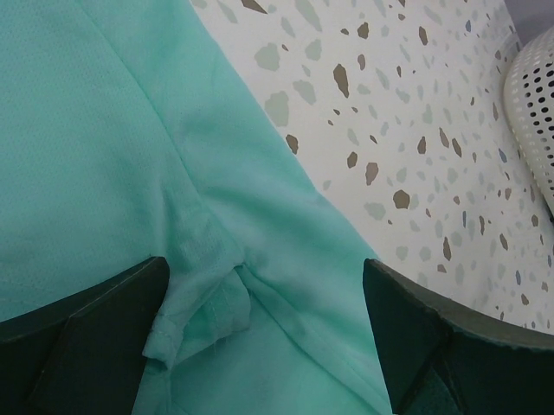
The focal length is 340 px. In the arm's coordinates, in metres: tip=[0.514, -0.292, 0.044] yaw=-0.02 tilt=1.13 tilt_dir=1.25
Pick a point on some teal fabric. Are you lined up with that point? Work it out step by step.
Teal fabric: at (141, 153)
Going straight down, the gripper lands at: (244, 267)
Offset right in the image ≈ -0.052 m
Offset up in the image ≈ 0.046 m
Image right, in the arm's axes = (cos(yaw), sin(yaw)) = (cos(-0.02), sin(-0.02)) = (1.000, -0.020)
Image up, in the arm's axes = (-sin(yaw), cos(yaw)) = (0.020, 1.000)
Move = offset right × image right + offset up × image up = -0.052 × (1.000, -0.020) + 0.046 × (0.020, 1.000) = (-0.051, 0.047) m
Target = tip + move = (0.514, -0.292) + (-0.051, 0.047) = (0.463, -0.245) m
Distance to move = √((-0.051)² + 0.047²) = 0.069 m
Lined up (within 0.02 m)? 0.069 ≥ 0.02, so no
